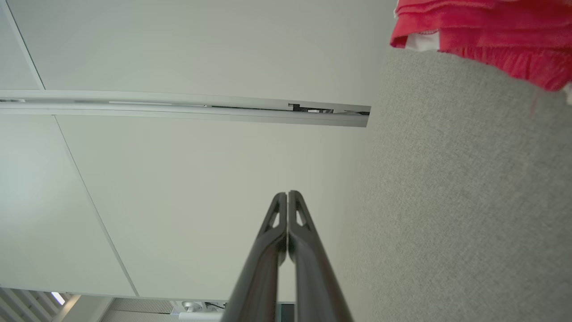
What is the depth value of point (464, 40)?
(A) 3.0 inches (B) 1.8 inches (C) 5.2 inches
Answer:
(C)
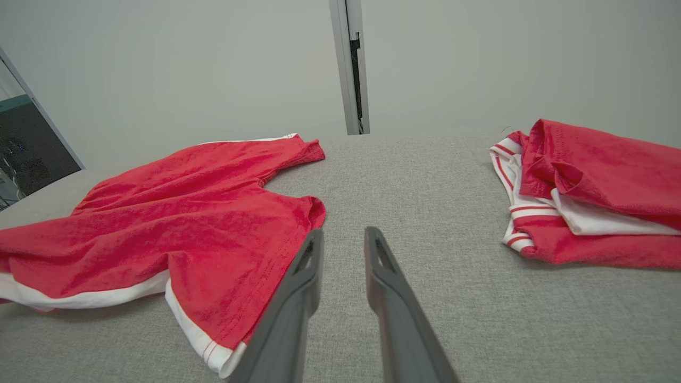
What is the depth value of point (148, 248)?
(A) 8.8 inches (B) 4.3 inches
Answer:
(A)
